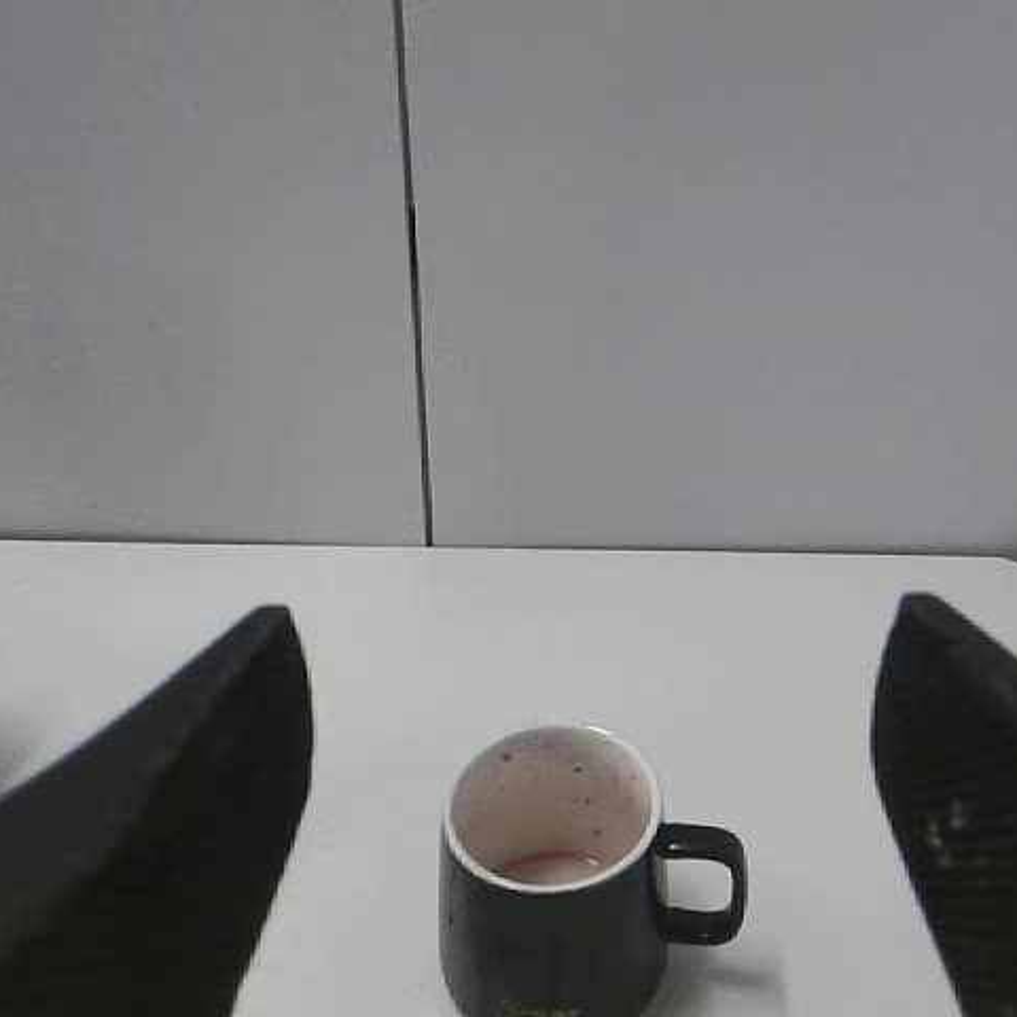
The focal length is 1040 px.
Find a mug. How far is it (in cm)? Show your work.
Position in the image: (556, 920)
Opposite edges: (441, 871), (744, 871)
Apparent span = 744 - 441 = 303 px
True span: about 10.8 cm
Depth = focal length * true span / apparent span = 1040 * 10.8 / 303 = 37.1 cm
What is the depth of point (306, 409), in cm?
61.4
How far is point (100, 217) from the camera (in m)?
0.555
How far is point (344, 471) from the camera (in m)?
0.634
